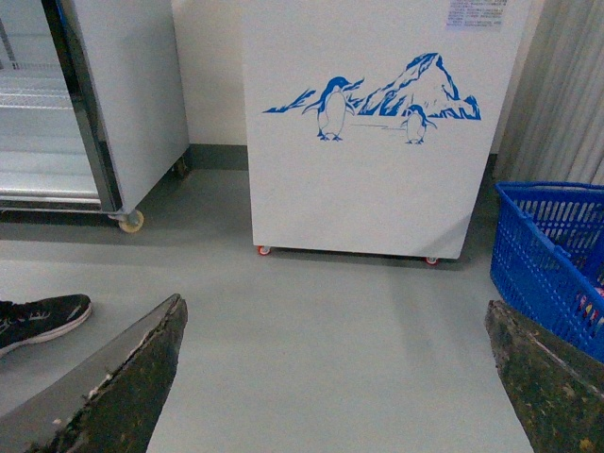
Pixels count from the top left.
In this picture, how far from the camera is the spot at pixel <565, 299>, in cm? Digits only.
64.5
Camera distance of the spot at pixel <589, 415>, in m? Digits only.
0.068
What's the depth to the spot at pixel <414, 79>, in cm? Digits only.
69.4
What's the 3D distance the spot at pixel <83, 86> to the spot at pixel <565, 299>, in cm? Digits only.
102.0
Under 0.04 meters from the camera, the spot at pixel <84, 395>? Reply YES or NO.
NO
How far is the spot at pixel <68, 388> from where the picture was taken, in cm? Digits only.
6.6
